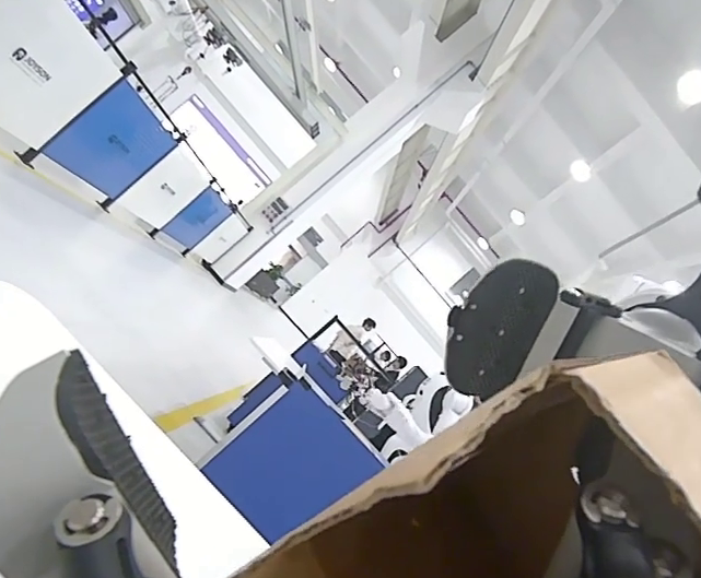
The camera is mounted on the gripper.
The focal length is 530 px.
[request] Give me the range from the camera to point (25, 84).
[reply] 3.730 m from the camera.
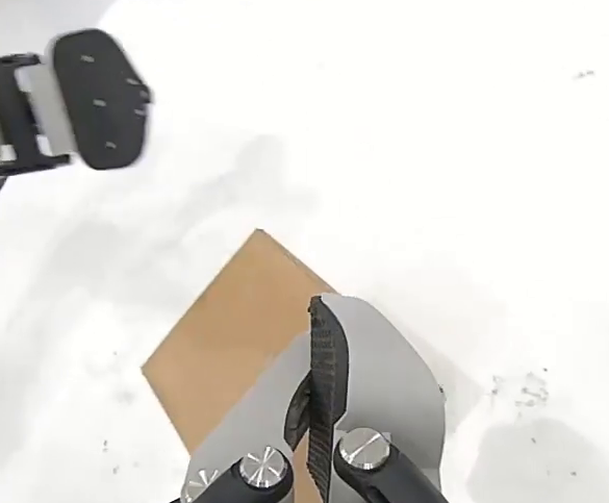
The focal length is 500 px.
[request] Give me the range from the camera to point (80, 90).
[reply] 0.231 m from the camera.
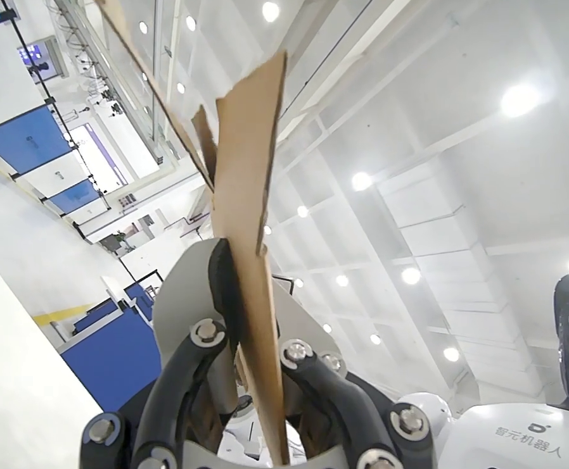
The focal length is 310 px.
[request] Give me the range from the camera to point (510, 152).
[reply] 2.904 m from the camera.
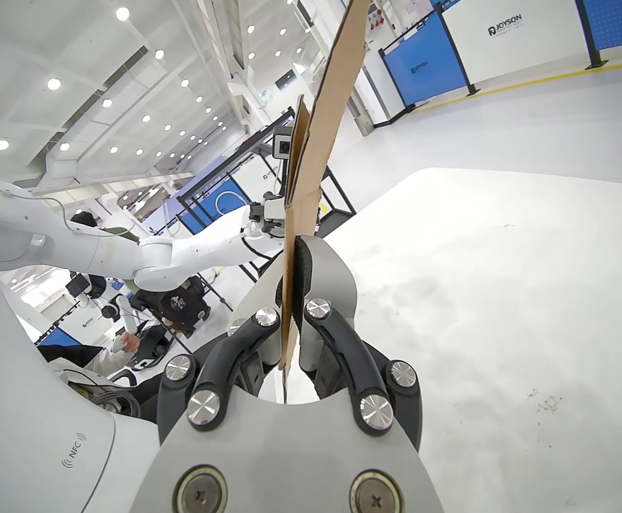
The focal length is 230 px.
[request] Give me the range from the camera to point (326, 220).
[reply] 1.661 m from the camera.
